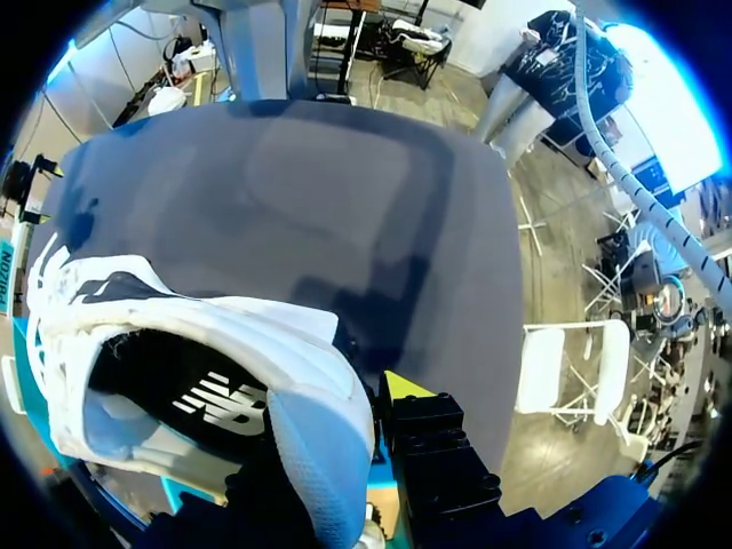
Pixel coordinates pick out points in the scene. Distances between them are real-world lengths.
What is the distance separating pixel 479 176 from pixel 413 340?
39.1 centimetres

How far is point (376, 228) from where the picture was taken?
39.5 centimetres

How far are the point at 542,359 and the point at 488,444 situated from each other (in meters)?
0.71

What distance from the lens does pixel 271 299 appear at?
34.2cm

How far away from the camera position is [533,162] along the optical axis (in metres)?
1.72

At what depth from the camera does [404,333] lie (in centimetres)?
37.1

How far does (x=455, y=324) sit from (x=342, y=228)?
25.0 centimetres

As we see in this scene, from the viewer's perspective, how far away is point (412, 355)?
0.37 m

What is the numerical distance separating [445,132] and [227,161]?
0.49 meters

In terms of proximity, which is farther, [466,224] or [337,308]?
[466,224]

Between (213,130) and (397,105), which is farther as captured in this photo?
(397,105)

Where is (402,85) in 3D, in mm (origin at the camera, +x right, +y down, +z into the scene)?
(321, -1661, 1547)

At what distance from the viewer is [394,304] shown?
1.234ft

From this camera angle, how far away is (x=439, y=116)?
1527 millimetres

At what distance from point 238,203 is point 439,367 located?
43.9cm

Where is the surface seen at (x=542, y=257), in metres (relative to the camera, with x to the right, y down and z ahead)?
(1.361, -0.170, 1.475)

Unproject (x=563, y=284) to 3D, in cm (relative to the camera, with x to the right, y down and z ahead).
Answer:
(162.5, 3.2, 148.2)

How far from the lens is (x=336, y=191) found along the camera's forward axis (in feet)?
1.29

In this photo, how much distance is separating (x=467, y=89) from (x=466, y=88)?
0.066 feet

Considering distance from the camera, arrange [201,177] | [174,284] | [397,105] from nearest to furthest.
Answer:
[174,284] → [201,177] → [397,105]

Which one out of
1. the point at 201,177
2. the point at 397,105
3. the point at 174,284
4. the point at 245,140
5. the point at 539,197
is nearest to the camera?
the point at 174,284

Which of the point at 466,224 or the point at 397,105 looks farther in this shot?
the point at 397,105

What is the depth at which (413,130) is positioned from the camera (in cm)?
45.8
